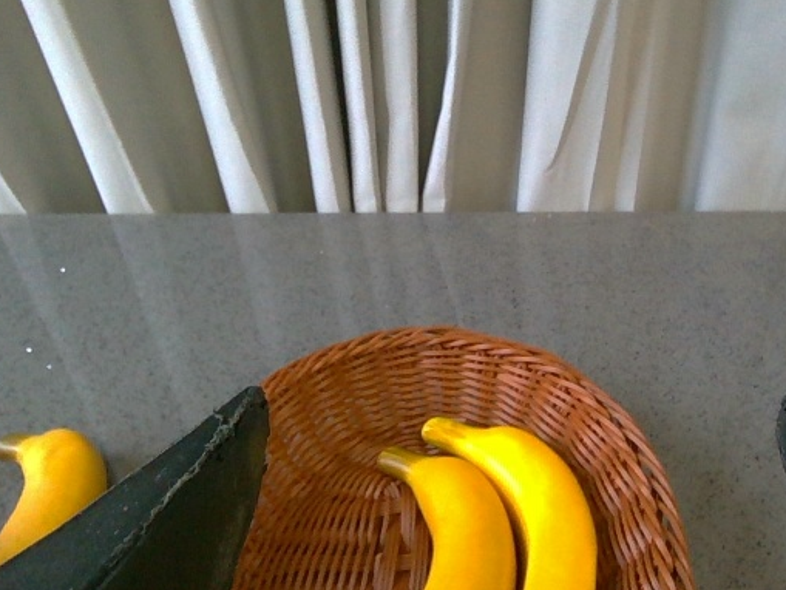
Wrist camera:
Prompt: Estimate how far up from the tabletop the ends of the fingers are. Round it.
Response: around 23 centimetres

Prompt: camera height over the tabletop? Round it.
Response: around 30 centimetres

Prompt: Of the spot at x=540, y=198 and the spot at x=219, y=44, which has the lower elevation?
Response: the spot at x=540, y=198

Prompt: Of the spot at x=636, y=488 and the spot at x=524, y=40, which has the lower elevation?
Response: the spot at x=636, y=488

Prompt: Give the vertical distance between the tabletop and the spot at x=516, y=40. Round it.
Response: around 17 centimetres

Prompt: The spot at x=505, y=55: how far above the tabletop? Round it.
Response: around 16 centimetres

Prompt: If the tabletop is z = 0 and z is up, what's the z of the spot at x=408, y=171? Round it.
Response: around 5 centimetres

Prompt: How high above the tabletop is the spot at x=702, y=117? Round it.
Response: around 10 centimetres

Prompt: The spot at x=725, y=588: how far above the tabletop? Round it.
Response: around 0 centimetres

